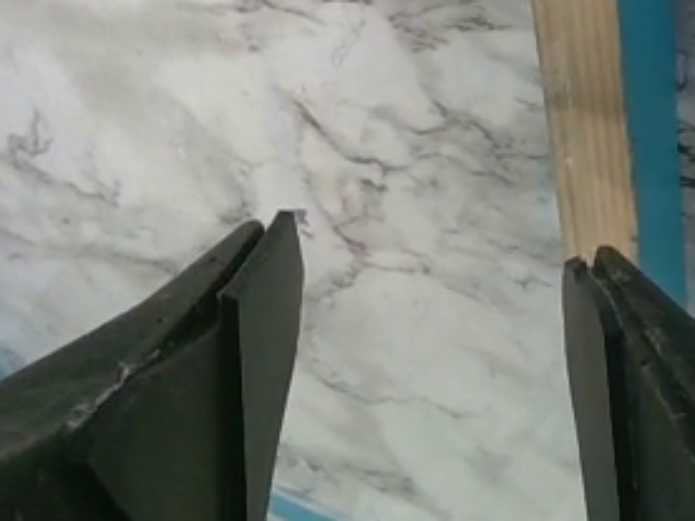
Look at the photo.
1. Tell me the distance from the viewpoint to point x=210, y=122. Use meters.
0.25 m.
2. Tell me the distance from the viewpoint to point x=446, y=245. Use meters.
0.23 m.
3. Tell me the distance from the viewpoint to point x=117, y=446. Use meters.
0.09 m.
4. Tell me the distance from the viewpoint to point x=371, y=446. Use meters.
0.30 m.
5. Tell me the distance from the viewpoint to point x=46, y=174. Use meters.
0.32 m.
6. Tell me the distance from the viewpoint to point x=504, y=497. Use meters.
0.28 m.
